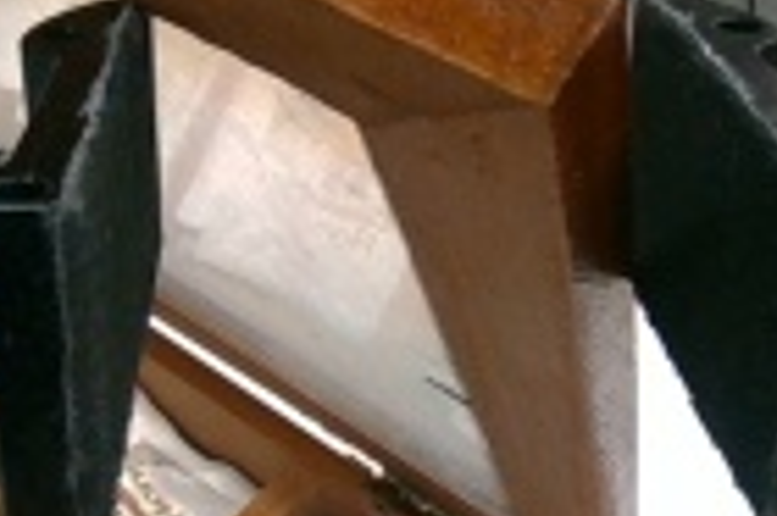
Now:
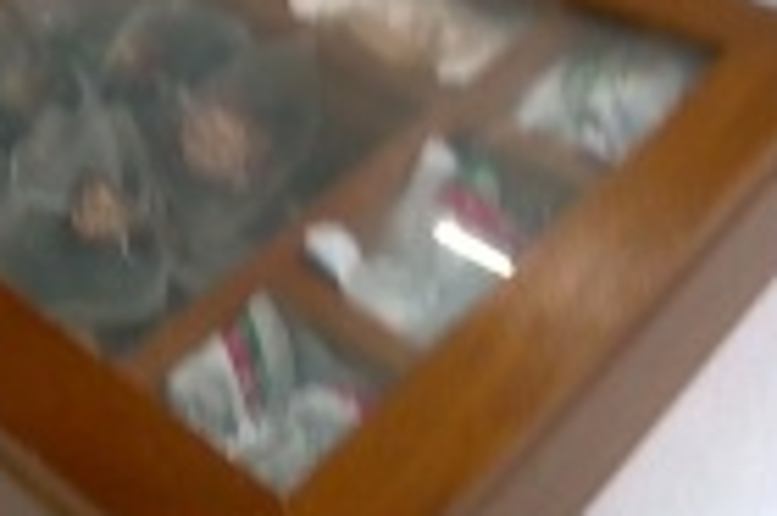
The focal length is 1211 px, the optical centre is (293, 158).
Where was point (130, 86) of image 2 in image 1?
out of view
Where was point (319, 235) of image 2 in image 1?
out of view
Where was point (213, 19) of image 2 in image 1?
out of view
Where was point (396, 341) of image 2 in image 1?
out of view
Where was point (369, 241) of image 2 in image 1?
out of view
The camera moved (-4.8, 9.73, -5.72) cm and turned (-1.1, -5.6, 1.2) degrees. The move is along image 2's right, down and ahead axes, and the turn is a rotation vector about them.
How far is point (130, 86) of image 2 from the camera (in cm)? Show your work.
In image 1: out of view, so can't triangulate
Depth by eye ≈ 28.8 cm
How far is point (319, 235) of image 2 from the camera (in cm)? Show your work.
In image 1: out of view, so can't triangulate
Depth by eye ≈ 24.5 cm
